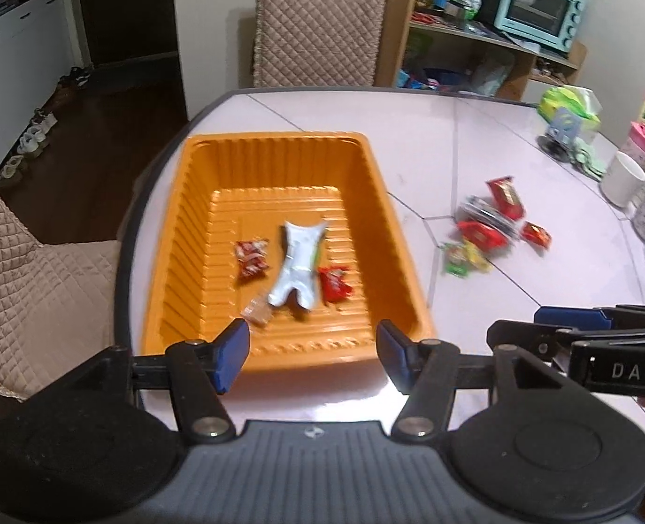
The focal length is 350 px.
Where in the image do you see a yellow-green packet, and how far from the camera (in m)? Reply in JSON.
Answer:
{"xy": [464, 258], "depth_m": 0.367}

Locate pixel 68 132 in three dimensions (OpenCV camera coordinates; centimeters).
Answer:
(-159.6, -79.1, 166.2)

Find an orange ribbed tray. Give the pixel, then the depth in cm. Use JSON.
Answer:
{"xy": [276, 165], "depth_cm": 40.3}

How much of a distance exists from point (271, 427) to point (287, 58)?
1.222m

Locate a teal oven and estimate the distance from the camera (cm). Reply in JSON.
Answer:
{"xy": [543, 5], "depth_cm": 89.7}

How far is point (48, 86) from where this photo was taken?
1706 millimetres

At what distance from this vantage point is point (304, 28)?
97.1 cm

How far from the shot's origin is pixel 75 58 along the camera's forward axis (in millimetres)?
1985

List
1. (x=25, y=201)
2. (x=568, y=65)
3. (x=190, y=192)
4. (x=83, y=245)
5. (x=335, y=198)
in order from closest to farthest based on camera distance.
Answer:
(x=190, y=192) < (x=335, y=198) < (x=83, y=245) < (x=568, y=65) < (x=25, y=201)

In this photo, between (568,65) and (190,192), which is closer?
(190,192)

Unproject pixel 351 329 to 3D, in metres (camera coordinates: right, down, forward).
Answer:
(0.027, 0.063, 0.321)

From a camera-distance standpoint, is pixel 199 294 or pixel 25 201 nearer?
pixel 199 294

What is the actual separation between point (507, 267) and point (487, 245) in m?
0.048

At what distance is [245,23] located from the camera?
1107 mm

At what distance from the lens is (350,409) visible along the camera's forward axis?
11.01 inches

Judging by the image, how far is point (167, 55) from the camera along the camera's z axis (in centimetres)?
226.0

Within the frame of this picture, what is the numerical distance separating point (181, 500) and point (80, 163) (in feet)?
6.584

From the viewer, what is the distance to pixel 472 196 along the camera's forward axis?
420 mm

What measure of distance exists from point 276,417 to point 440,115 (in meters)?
0.581

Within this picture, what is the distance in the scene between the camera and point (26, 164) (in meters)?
1.436

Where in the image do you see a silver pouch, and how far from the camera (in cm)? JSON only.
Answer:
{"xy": [297, 270], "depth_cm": 32.1}
